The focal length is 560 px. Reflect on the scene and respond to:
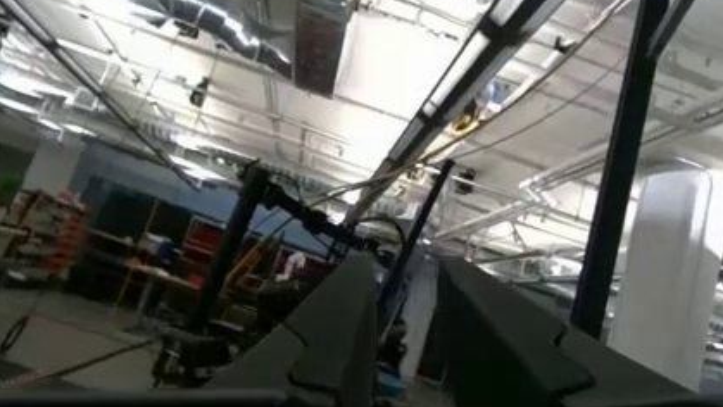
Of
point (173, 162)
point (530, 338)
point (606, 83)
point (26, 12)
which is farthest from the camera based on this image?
point (173, 162)

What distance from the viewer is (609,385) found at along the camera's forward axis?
0.197ft

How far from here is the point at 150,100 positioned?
4.872 meters

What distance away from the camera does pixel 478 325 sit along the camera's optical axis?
8.0 centimetres

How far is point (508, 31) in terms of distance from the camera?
2020mm

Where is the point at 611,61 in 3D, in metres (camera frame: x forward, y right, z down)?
(2.735, 1.239, -0.707)

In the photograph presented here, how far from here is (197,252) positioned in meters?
4.933

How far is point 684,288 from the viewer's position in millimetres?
3029

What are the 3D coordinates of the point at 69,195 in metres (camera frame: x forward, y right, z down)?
(4.731, -2.488, -0.069)

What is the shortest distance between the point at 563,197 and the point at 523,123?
885mm

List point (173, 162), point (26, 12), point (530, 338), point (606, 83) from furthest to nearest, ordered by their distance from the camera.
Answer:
point (173, 162) → point (26, 12) → point (606, 83) → point (530, 338)

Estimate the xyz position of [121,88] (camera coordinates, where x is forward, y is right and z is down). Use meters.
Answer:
(4.822, -2.099, -1.006)

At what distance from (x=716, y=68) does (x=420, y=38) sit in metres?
1.453

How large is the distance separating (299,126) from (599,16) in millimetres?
2888

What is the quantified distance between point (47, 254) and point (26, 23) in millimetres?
1847

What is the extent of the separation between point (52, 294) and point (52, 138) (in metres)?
1.340

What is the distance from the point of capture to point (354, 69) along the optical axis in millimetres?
3675

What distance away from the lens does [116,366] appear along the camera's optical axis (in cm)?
373.4

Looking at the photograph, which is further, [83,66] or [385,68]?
[83,66]

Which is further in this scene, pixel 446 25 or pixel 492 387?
pixel 446 25

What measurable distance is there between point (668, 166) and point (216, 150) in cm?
363.1

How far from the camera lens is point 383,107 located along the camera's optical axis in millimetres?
4044
